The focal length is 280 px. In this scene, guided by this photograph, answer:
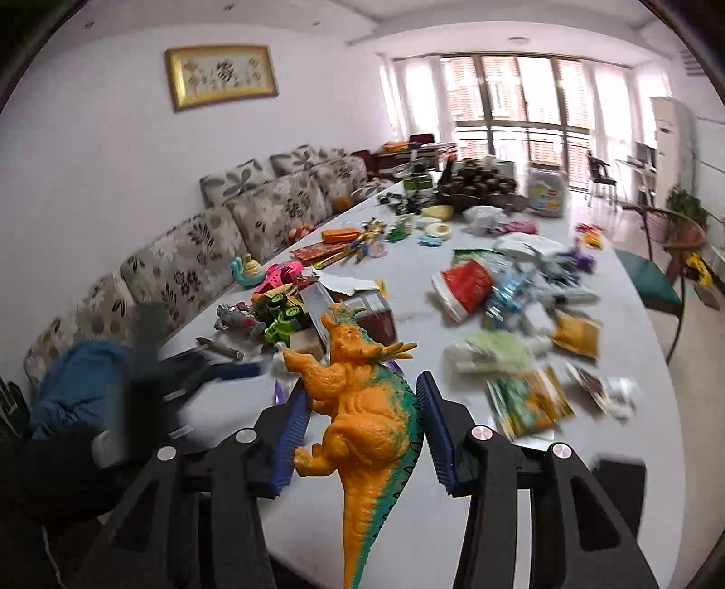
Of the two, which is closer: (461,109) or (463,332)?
(463,332)

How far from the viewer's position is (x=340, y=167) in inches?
89.47

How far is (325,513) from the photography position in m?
0.182

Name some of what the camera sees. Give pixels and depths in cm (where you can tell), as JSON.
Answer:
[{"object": "yellow packet", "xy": [577, 335], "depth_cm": 25.5}, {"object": "orange dinosaur toy", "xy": [363, 407], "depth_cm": 10.1}, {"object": "long white bench", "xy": [643, 372]}, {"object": "green-and-yellow snack bag", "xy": [530, 403], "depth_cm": 20.8}, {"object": "pale green bag", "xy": [493, 353], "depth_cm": 25.4}, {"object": "green toy truck", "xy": [286, 317], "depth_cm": 34.6}]

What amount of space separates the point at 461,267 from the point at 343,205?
2095mm

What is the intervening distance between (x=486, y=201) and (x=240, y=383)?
63.9cm

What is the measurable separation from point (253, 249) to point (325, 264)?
130.0cm

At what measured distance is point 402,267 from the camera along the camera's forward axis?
1.611 feet

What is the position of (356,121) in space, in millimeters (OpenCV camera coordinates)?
(-96, -2255, 2688)

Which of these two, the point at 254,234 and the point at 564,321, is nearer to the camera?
the point at 564,321

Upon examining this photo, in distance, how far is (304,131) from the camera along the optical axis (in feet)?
6.831

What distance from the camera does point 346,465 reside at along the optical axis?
0.091 meters

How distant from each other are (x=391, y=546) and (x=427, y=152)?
131.76 inches

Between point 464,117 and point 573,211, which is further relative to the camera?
point 464,117

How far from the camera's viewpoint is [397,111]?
3394mm

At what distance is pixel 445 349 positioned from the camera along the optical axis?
0.309m

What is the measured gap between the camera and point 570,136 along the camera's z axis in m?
2.739

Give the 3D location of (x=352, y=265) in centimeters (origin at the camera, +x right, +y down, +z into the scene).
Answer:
(-2.4, -9.7, 54.1)
